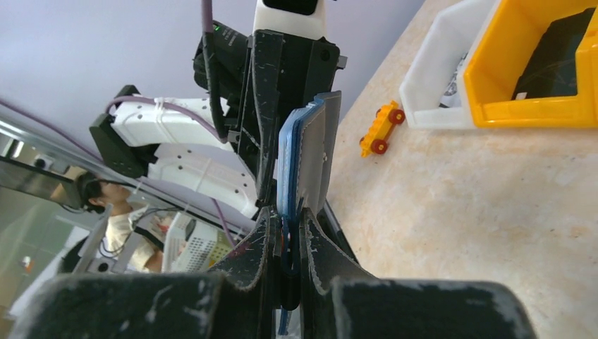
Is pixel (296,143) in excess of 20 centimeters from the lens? no
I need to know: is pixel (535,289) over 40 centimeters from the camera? no
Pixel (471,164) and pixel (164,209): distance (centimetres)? 76.5
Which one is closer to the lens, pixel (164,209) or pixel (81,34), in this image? pixel (81,34)
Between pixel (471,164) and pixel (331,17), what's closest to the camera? pixel (471,164)
